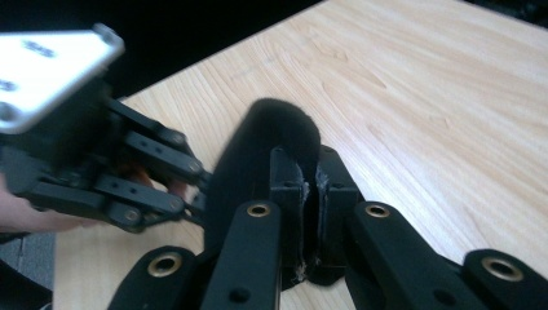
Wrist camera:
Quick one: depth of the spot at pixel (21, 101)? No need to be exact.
Close to 124 millimetres.
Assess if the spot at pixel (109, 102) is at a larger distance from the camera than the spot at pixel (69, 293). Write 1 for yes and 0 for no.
0
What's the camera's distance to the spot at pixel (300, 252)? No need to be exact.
Its depth is about 81 millimetres.
